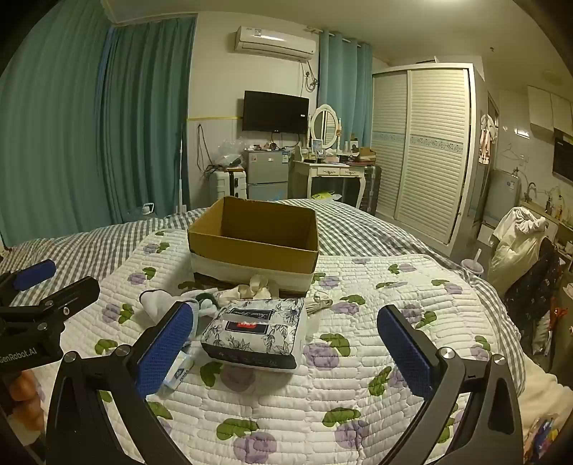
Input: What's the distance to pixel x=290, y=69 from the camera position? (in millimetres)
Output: 1916 millimetres
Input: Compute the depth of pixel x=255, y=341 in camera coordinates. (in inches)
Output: 8.4 inches
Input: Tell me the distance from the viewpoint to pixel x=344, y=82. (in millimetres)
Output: 2140 millimetres
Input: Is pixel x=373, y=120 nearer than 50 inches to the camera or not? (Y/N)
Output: N
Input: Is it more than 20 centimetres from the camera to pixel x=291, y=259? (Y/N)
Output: Y
